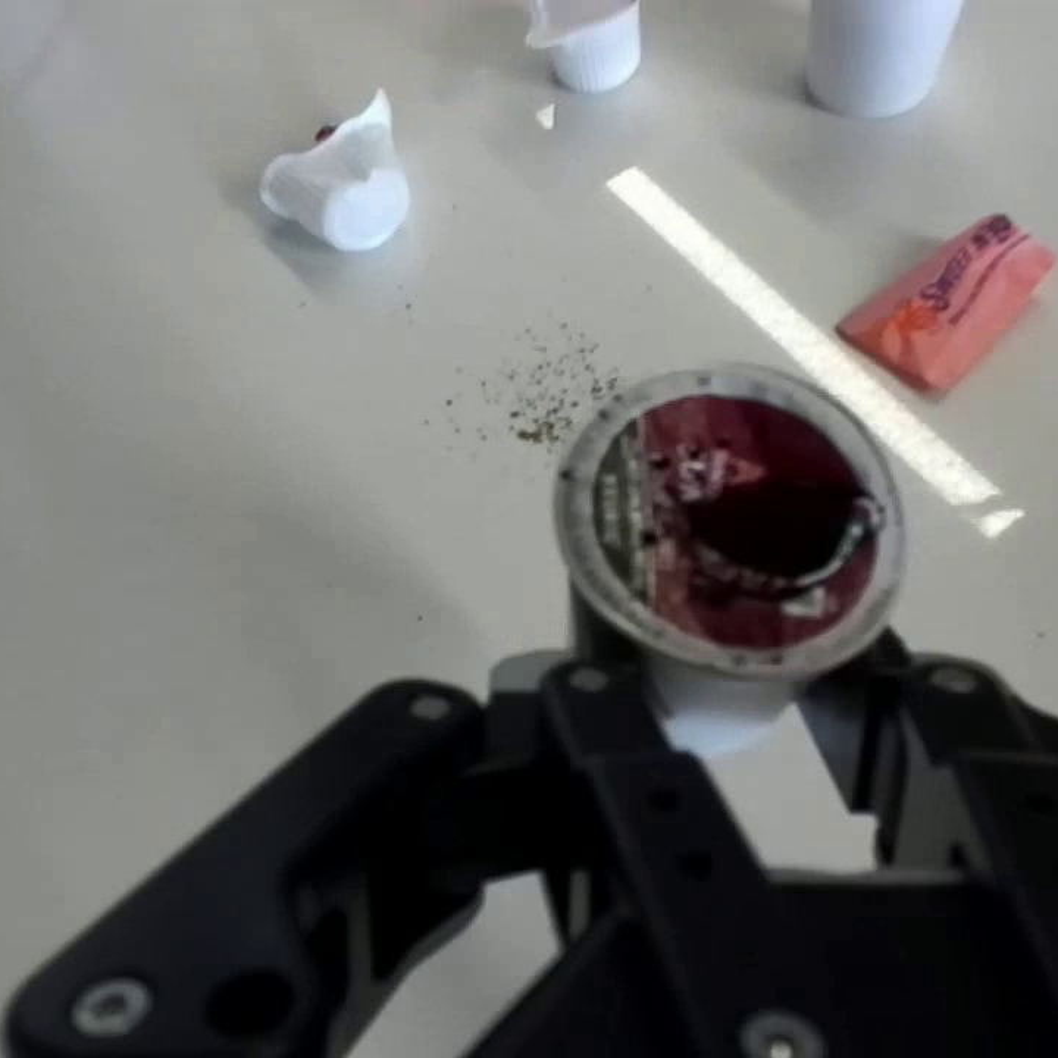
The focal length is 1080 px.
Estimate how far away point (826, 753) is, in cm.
15.3
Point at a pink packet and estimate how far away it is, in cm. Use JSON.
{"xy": [927, 325], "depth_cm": 27.0}
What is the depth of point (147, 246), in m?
0.32
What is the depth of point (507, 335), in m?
0.29
